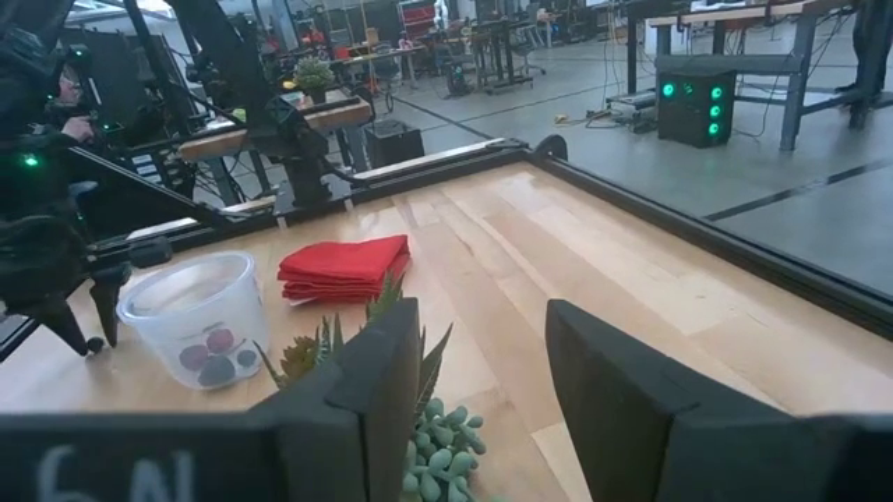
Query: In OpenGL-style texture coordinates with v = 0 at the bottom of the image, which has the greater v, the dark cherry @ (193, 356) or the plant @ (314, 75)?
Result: the plant
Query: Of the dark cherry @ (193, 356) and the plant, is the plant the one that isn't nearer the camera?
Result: yes
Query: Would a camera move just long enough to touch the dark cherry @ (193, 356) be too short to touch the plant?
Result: yes
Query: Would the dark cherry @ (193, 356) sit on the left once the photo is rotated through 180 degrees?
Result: no
